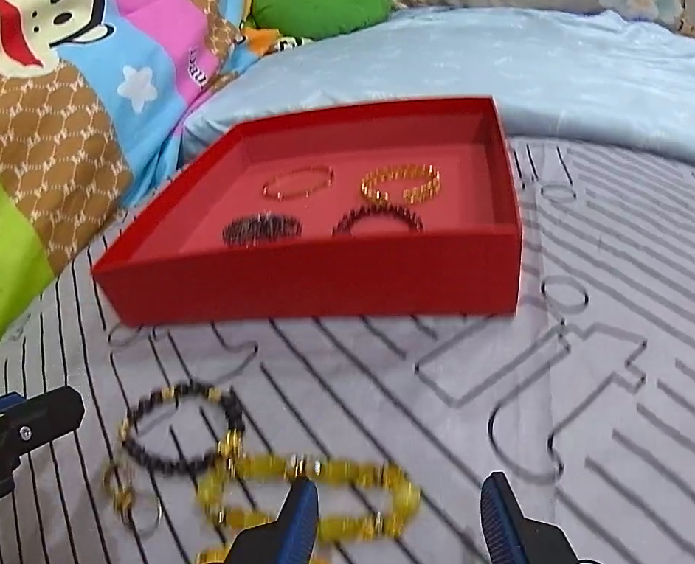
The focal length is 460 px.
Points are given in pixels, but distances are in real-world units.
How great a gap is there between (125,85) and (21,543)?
479 mm

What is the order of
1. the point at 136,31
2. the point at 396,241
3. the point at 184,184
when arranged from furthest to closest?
1. the point at 136,31
2. the point at 184,184
3. the point at 396,241

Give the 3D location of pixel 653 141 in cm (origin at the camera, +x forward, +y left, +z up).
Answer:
(34.3, -27.3, 14.7)

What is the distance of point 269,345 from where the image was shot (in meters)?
0.233

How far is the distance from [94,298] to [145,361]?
4.50 inches

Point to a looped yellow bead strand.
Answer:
(316, 493)

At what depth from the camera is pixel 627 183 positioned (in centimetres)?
30.9

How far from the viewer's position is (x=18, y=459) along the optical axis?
12.7 cm

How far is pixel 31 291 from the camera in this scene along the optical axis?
0.359 metres

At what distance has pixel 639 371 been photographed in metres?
0.173

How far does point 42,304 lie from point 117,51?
325 millimetres

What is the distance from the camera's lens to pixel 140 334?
0.268 metres

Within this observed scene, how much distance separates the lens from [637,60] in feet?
1.883

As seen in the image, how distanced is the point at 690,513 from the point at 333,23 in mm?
1077

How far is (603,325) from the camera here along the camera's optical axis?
0.199 meters

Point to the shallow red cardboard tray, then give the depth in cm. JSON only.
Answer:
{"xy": [323, 290], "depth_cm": 22.4}

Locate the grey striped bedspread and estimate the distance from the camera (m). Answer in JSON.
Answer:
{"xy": [655, 471], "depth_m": 0.134}

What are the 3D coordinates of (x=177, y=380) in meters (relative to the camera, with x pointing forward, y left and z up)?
(0.228, 0.091, -0.048)

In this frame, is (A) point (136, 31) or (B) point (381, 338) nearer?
(B) point (381, 338)

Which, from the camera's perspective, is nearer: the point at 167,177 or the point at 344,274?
the point at 344,274
